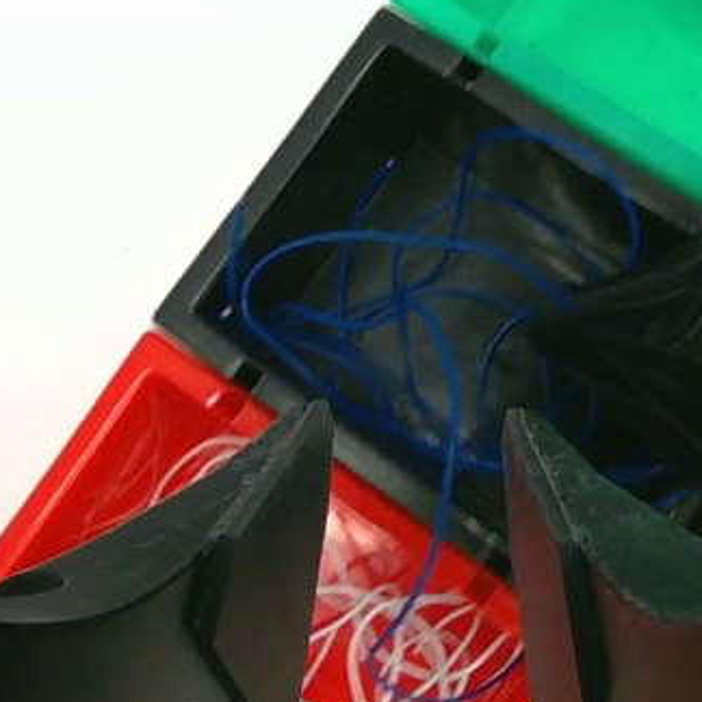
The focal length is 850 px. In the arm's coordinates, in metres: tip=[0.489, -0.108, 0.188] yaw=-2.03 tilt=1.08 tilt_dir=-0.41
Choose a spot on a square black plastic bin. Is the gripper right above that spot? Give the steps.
Square black plastic bin: at (406, 100)
Where the gripper would land: (471, 455)
Offset right in the picture ≈ -0.019 m
Offset up in the picture ≈ 0.117 m
Picture right, in the arm's axes = (cos(yaw), sin(yaw)) = (cos(-2.03), sin(-2.03)) = (-0.443, -0.896)
Picture up, in the arm's axes = (-sin(yaw), cos(yaw)) = (0.896, -0.443)
Move = offset right × picture right + offset up × picture up = -0.019 × (-0.443, -0.896) + 0.117 × (0.896, -0.443) = (0.113, -0.035) m
Target = tip + move = (0.489, -0.108) + (0.113, -0.035) = (0.602, -0.143) m
Length of the move = √(0.113² + (-0.035)²) = 0.118 m
Lined up (within 0.02 m)? 0.118 ≥ 0.02, so no
